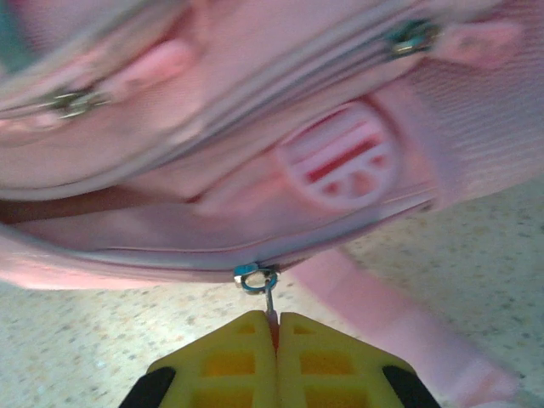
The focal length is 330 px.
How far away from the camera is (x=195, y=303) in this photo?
175 mm

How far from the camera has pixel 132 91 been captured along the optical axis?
0.092 metres

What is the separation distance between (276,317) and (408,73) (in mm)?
74

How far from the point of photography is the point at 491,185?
9.4cm

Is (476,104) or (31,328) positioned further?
(31,328)

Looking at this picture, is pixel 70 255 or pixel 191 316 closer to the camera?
pixel 70 255

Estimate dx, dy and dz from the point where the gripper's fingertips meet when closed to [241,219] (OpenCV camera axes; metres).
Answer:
(-0.011, -0.031, 0.007)

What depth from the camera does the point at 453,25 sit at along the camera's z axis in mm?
82

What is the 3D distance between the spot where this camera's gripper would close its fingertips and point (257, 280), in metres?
0.015

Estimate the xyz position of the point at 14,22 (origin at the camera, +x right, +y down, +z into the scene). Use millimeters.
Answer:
(-70, -50, 90)

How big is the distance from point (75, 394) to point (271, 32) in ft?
0.693

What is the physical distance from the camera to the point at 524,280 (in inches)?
5.70

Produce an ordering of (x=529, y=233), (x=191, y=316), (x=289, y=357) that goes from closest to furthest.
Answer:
(x=289, y=357) → (x=529, y=233) → (x=191, y=316)

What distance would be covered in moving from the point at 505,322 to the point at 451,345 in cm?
2.5

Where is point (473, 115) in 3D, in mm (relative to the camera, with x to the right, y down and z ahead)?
(54, -25, 88)

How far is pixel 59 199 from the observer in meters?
0.110

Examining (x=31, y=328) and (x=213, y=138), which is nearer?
(x=213, y=138)

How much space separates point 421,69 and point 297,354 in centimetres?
7.9

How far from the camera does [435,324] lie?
0.150 metres

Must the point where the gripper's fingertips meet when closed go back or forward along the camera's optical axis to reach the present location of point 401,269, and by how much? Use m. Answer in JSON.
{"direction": "forward", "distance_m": 0.062}

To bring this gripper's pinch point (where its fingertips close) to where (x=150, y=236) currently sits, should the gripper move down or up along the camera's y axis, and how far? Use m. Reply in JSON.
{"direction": "up", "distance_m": 0.026}

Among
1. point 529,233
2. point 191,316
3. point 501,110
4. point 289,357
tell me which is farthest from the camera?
point 191,316

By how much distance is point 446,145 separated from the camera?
89 millimetres

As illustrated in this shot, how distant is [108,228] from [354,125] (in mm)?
78

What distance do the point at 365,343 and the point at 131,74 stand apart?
89 millimetres

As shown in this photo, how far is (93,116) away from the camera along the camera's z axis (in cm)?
9.8

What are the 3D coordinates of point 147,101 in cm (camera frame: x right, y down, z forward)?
(-3.6, -3.0, 9.4)
